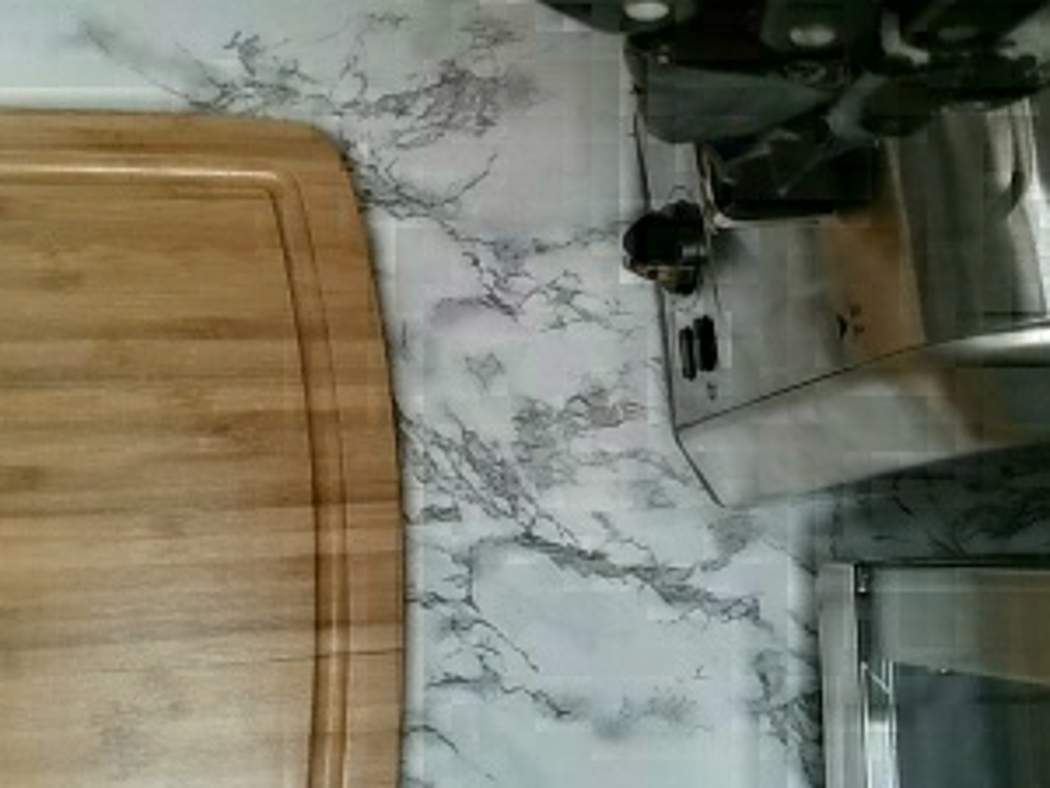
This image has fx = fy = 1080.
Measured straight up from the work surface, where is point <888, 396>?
14.4 centimetres

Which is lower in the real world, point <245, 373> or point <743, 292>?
point <245, 373>

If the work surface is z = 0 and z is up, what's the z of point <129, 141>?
1.8 centimetres

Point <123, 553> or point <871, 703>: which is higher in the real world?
point <871, 703>

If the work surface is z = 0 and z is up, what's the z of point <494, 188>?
0.0 centimetres

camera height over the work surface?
35.5 centimetres

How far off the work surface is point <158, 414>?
1.8 centimetres

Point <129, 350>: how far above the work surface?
1.8 centimetres

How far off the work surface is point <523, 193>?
0.0 centimetres

